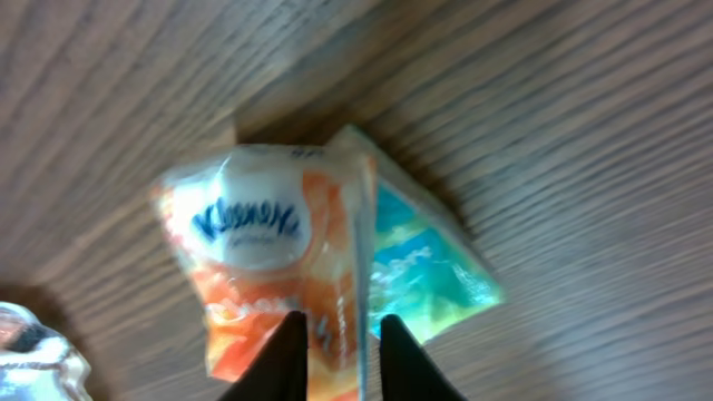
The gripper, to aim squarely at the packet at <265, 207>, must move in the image up.
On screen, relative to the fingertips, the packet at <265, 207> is higher.
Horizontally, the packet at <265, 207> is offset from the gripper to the left.
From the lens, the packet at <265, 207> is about 92 mm away.
